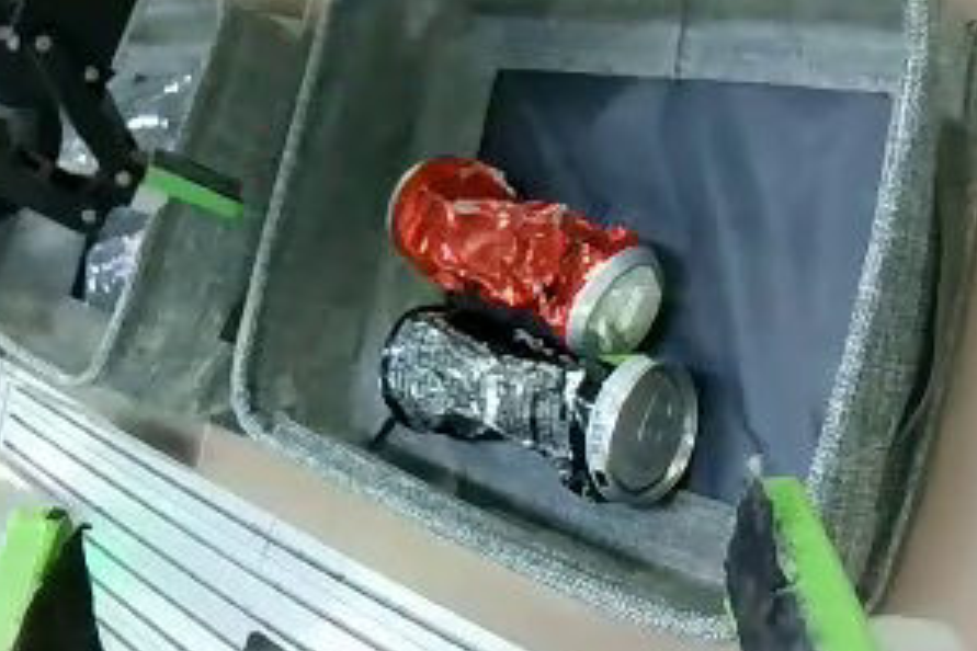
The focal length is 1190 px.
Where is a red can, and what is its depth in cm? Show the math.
Pixel: (531, 258)
Edge pixels: (502, 303), (550, 201)
Apparent size = √((550 − 502)² + (303 − 201)²) = 113 px
Physical size ≈ 4.5 cm
Distance from the camera = focal length × physical size / apparent size = 1190 × 4.5 / 113 = 47.4 cm
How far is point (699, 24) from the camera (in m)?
0.47
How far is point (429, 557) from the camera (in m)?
0.54
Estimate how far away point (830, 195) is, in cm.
42.1
